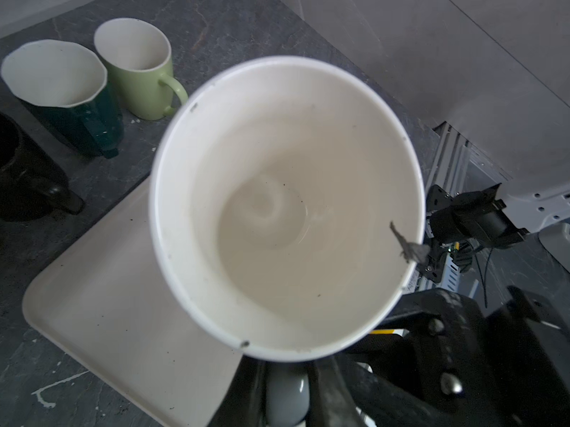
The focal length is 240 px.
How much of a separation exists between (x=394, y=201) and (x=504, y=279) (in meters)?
0.62

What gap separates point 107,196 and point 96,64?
0.495ft

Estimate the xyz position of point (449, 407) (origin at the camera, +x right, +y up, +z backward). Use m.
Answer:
(0.060, -0.066, -0.090)

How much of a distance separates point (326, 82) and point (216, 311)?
73mm

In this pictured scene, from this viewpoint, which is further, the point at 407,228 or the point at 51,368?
the point at 51,368

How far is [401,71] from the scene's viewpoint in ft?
1.95

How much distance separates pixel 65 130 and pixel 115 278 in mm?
168

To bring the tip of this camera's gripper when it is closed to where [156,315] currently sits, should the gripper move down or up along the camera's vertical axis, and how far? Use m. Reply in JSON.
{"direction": "down", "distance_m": 0.070}

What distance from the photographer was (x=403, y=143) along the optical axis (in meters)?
0.07

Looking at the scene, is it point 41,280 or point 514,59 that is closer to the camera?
point 41,280

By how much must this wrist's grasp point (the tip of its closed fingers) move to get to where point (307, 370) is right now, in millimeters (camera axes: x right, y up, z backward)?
(6, 1, 20)

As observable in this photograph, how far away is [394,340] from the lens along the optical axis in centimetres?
14.0

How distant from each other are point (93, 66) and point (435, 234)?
566 mm

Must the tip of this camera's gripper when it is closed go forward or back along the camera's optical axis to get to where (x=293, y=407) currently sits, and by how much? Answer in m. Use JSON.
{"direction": "back", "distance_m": 0.022}

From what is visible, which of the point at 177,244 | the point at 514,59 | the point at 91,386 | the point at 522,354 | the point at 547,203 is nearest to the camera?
the point at 177,244

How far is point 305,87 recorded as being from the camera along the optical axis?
0.08 m

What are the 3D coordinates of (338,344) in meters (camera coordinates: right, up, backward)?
(0.015, -0.033, -0.066)

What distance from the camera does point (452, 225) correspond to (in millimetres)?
419

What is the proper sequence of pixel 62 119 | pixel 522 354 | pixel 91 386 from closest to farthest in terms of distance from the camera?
pixel 522 354 < pixel 62 119 < pixel 91 386

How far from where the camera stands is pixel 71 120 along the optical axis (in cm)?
25.2

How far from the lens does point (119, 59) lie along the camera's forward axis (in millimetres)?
311

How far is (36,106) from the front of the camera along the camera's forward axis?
0.755 ft

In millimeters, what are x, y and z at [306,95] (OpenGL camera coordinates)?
(7, 38, -81)

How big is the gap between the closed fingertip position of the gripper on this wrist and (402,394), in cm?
4.4

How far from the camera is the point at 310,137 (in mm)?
98

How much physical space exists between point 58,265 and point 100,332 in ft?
0.29

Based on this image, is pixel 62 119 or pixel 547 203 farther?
pixel 547 203
